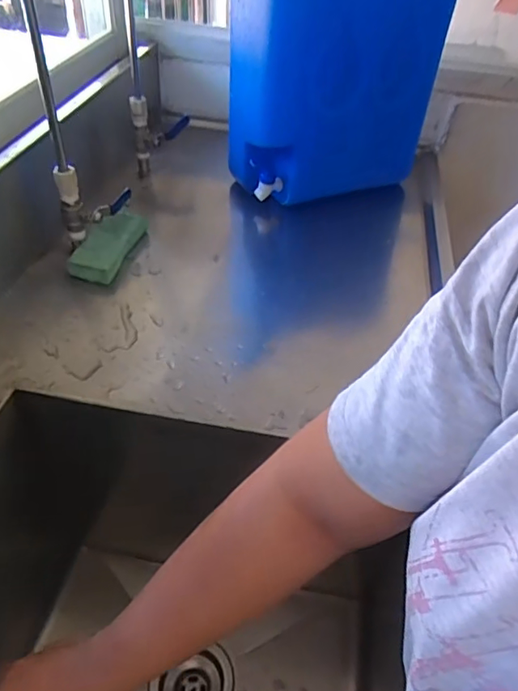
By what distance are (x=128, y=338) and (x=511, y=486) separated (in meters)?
0.522

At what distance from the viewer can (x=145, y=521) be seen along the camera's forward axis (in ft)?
2.807

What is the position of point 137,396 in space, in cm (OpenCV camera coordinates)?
(-13.4, 5.6, 58.8)

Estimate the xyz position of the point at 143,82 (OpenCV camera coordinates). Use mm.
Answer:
(-234, -535, 1070)

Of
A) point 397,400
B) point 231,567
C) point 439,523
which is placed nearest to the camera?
point 439,523

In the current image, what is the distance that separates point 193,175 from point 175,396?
57.9 cm

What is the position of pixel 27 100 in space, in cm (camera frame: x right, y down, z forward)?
(-31.8, -33.7, 72.8)

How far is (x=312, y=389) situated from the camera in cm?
61.9

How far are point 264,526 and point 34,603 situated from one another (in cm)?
69.0

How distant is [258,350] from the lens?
2.196 ft

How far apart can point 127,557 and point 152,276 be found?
0.454 m

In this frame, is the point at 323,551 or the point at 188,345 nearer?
the point at 323,551

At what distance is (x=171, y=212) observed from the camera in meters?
0.976

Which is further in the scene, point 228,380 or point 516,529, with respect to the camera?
point 228,380

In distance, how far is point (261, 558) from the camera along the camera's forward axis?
34.5 cm

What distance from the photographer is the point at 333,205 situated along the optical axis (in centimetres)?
91.2

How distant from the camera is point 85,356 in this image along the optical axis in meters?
0.634

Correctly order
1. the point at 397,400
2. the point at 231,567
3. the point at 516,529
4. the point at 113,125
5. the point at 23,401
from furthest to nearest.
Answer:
the point at 113,125, the point at 23,401, the point at 231,567, the point at 397,400, the point at 516,529

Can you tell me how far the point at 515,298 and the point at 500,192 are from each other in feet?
3.233

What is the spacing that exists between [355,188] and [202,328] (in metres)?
0.430

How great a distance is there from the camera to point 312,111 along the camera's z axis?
77.2cm

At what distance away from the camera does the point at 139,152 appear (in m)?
0.931
